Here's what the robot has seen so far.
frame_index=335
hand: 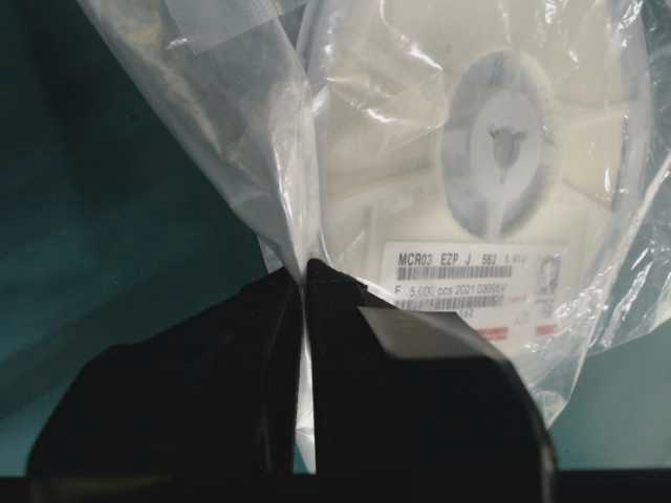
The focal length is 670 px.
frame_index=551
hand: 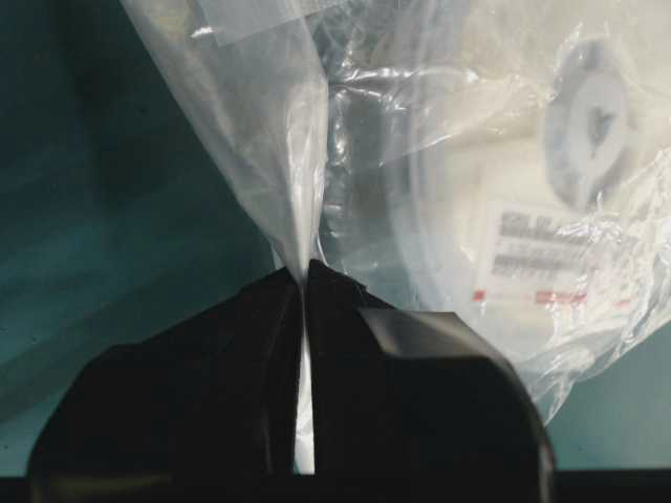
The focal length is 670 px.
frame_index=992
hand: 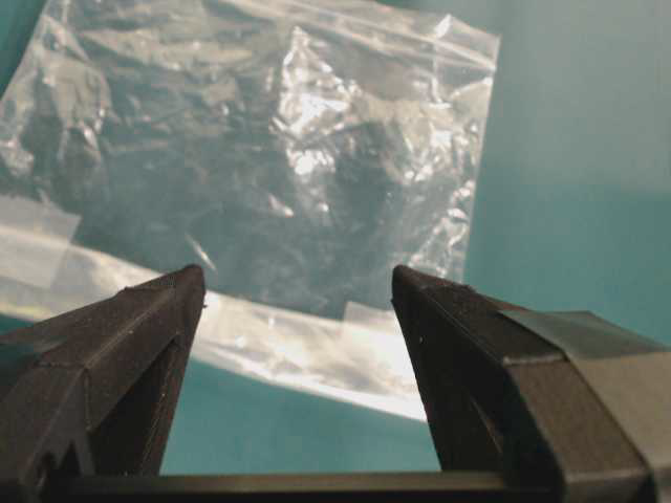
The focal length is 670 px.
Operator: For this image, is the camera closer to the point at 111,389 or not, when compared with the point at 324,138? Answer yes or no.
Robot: Yes.
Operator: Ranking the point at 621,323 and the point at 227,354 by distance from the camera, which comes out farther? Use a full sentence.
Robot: In terms of distance to the camera, between the point at 621,323 and the point at 227,354 the larger belongs to the point at 621,323.
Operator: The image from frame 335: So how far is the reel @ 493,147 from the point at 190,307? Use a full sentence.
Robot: Measured point to point, the reel @ 493,147 and the point at 190,307 are 10.0 centimeters apart.
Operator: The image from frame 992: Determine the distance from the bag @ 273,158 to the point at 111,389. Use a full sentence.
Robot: The bag @ 273,158 and the point at 111,389 are 21.9 centimeters apart.
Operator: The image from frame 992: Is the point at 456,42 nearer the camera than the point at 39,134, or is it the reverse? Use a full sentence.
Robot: Checking the point at 456,42 against the point at 39,134, the one with less depth is the point at 39,134.
